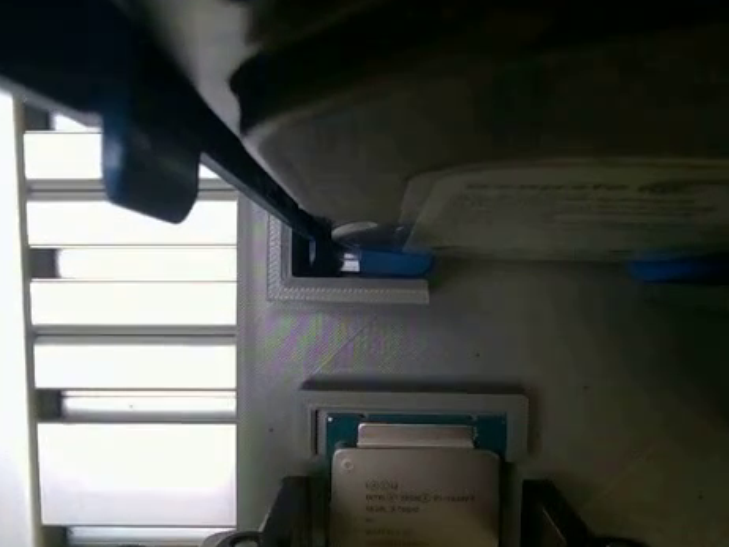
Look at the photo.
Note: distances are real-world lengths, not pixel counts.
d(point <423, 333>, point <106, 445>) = 9.5cm
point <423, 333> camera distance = 16.3cm
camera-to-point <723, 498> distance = 16.1cm
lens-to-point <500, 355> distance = 16.2cm
